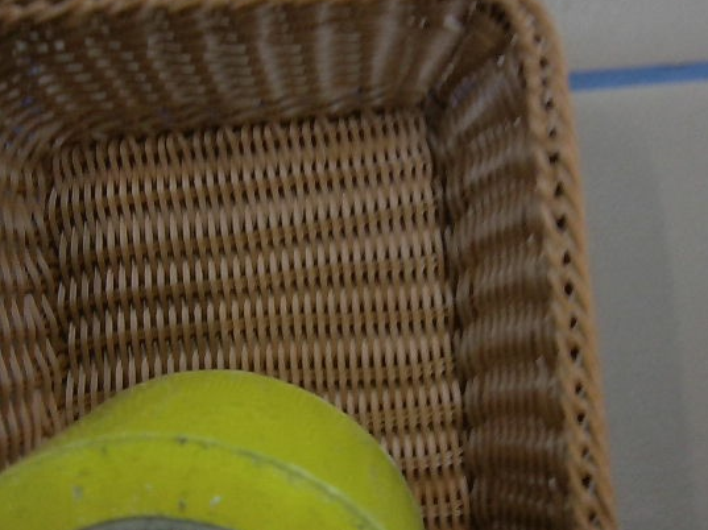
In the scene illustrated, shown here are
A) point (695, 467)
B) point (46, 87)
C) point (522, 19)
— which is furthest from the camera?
point (695, 467)

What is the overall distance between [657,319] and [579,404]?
0.320 feet

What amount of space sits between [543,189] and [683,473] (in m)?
0.16

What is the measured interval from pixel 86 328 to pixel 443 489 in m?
0.17

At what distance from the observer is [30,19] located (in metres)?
0.22

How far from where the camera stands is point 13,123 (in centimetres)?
25.0

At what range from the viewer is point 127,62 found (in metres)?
0.24

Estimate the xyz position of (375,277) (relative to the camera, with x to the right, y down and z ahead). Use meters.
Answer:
(0.009, 0.006, 0.272)

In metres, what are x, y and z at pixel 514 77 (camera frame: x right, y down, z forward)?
(0.060, -0.070, 0.228)

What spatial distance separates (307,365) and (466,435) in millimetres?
75

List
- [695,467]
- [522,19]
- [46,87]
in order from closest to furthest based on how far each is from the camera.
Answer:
1. [522,19]
2. [46,87]
3. [695,467]

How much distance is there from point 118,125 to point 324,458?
20.4 centimetres

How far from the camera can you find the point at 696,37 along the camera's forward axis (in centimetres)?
29.6

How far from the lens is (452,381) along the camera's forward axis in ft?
0.88

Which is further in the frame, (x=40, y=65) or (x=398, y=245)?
(x=398, y=245)

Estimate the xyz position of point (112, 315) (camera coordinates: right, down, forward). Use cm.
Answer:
(-10.3, 2.2, 26.3)

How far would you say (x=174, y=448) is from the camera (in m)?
0.10

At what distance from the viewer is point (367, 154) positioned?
0.27m

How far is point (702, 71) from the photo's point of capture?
29.5 cm

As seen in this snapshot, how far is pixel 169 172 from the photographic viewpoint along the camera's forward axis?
26.8cm

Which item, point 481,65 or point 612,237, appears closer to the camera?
point 481,65

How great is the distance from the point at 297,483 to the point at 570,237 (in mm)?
151

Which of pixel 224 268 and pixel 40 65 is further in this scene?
pixel 224 268
